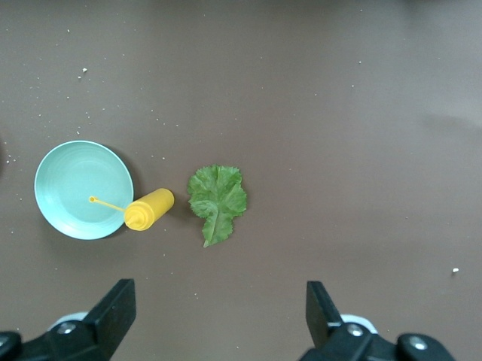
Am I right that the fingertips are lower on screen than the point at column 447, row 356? no
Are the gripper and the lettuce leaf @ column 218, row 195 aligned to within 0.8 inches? no
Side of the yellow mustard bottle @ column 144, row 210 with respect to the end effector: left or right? left
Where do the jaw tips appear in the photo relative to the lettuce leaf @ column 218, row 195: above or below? below
